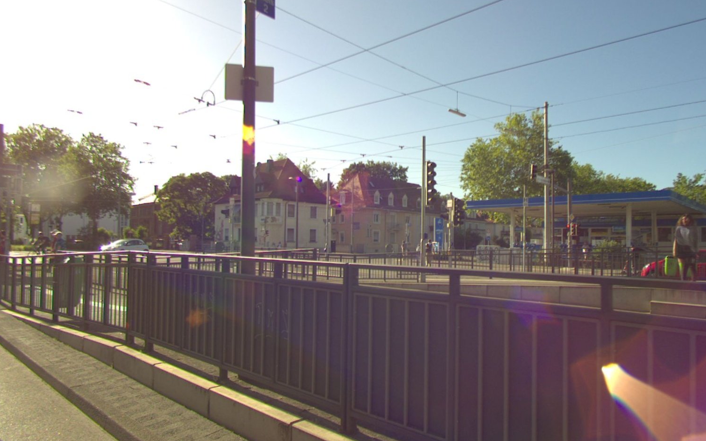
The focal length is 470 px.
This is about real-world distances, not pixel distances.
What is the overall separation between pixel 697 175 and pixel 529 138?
120 ft

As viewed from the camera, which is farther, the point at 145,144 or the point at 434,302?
the point at 145,144

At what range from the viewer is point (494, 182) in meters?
52.1

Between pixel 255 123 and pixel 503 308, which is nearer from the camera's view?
pixel 255 123

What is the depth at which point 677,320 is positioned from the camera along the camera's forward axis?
344 inches

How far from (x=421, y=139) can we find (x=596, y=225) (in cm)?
3595

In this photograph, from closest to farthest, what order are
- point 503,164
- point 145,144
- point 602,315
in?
point 602,315 → point 145,144 → point 503,164

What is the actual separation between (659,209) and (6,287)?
44791 mm

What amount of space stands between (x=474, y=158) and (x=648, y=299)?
49.5 meters

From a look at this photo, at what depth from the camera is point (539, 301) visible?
11.5 metres

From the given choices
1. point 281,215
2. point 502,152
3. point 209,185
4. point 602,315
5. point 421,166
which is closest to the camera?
point 602,315

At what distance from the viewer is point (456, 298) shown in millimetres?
12279

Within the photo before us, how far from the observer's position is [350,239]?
3109 inches

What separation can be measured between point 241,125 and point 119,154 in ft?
261

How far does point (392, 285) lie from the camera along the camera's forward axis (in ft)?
49.1

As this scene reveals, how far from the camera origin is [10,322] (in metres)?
7.69

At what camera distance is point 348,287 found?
50.1 ft

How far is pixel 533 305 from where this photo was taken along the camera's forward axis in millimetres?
10948

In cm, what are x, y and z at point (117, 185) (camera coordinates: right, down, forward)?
(-3604, -527, 7442)

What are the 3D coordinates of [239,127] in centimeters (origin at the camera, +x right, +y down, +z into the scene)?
(-90, -72, 380)

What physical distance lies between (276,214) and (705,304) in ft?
189

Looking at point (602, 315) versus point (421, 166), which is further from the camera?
point (421, 166)

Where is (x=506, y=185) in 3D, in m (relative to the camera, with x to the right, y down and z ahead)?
(17.56, -3.90, 52.66)
